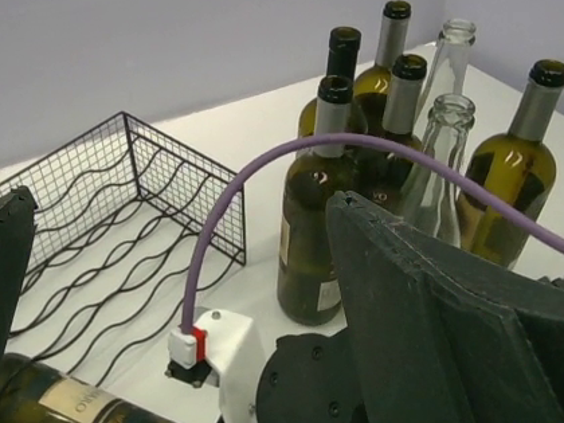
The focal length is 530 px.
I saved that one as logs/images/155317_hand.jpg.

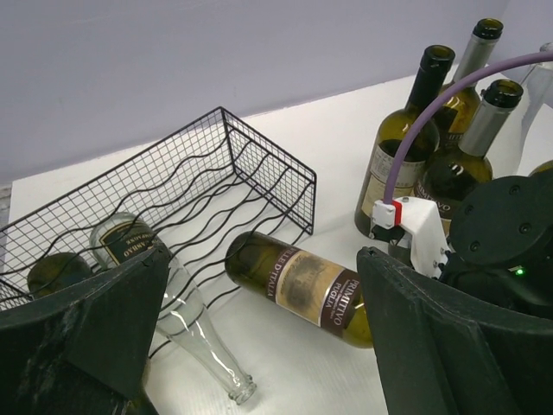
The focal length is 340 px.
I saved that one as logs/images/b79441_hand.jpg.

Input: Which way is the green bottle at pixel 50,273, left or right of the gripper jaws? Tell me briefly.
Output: Easy: left.
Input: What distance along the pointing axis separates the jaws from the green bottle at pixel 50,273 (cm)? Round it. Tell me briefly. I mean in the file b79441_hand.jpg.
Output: 13 cm or so.
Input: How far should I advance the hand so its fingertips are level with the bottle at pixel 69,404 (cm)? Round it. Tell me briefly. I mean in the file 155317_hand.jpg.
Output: 2 cm forward.
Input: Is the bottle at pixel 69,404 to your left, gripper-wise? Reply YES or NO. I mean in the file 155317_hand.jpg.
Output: YES
